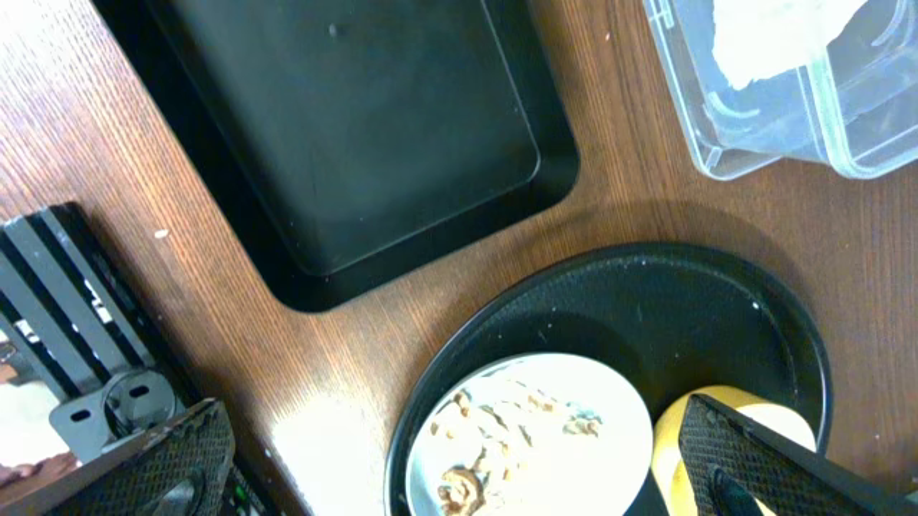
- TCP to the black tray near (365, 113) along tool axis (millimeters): 214
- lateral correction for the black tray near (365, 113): left
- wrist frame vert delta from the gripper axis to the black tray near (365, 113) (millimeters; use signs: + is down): -28
